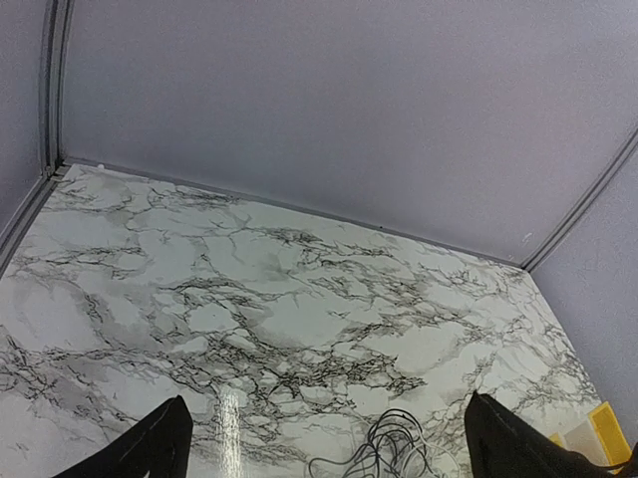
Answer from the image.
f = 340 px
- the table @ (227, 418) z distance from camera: 0.288 metres
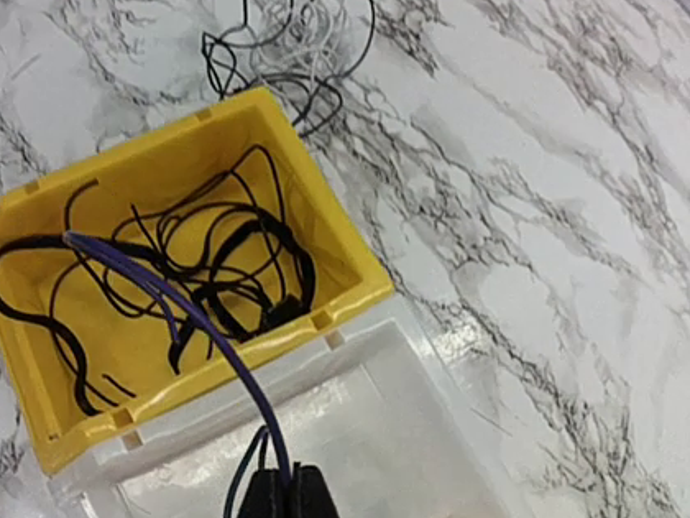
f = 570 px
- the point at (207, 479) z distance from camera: 0.267 metres
